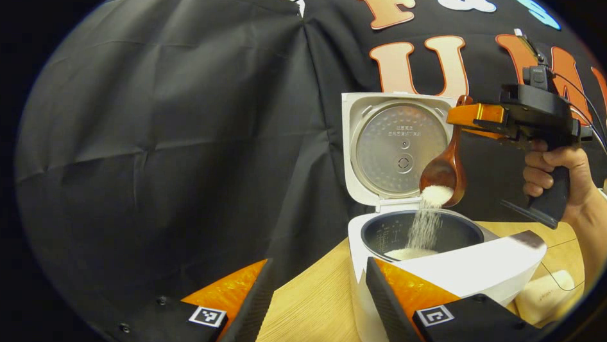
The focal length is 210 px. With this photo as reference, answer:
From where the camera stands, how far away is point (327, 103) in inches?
32.12

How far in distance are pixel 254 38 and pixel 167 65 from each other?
1.234 feet

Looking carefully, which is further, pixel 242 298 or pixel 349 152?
pixel 349 152

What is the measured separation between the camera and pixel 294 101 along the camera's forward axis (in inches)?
30.34

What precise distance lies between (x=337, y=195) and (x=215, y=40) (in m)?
0.837

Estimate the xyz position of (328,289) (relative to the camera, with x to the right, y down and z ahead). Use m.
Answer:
(0.048, 0.281, 0.361)

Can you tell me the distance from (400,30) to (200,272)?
114.4cm

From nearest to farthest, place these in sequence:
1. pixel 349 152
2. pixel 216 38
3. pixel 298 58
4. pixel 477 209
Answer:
pixel 349 152 < pixel 477 209 < pixel 216 38 < pixel 298 58

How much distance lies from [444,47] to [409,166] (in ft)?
1.564

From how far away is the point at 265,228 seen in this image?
2.241 feet

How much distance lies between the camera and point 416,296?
0.077 meters

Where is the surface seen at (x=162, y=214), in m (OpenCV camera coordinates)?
(-0.400, 0.134, 0.466)

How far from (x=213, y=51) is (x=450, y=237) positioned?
2.918 feet

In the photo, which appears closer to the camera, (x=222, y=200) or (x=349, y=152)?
(x=349, y=152)

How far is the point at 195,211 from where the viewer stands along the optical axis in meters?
0.535

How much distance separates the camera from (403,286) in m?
0.092

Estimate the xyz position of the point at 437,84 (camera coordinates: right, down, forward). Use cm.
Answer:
(40.1, -30.2, 47.3)

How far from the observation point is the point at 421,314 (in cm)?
5.7

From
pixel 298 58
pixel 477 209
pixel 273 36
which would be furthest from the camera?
pixel 298 58

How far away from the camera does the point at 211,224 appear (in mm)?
568

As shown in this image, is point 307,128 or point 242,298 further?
point 307,128

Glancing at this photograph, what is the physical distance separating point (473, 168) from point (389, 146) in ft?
1.218

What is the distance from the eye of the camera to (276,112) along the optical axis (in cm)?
72.7
